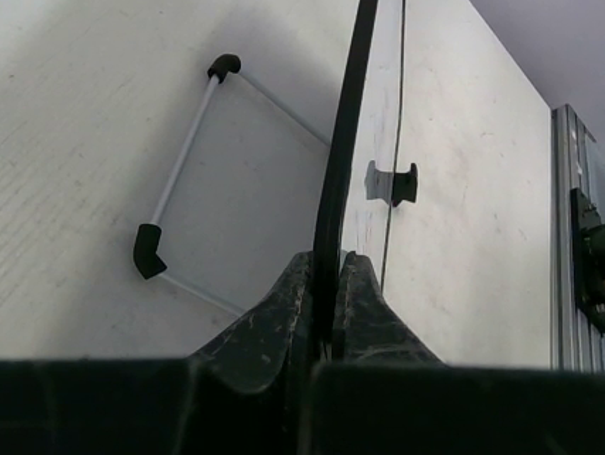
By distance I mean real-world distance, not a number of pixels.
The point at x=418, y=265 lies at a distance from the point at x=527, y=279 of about 18.2 centimetres.
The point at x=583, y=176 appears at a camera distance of 76.3 centimetres.
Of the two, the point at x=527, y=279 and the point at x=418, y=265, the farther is the point at x=527, y=279.
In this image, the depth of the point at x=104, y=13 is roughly 29.9 centimetres.
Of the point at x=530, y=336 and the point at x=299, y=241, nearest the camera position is the point at x=299, y=241.
